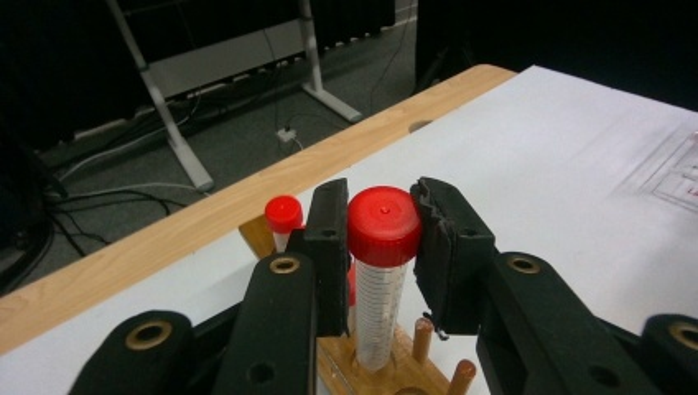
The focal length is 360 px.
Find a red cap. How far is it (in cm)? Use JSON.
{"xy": [384, 234], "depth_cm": 8.0}
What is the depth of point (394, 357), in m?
0.18
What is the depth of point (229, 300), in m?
0.31
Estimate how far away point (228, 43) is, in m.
1.55
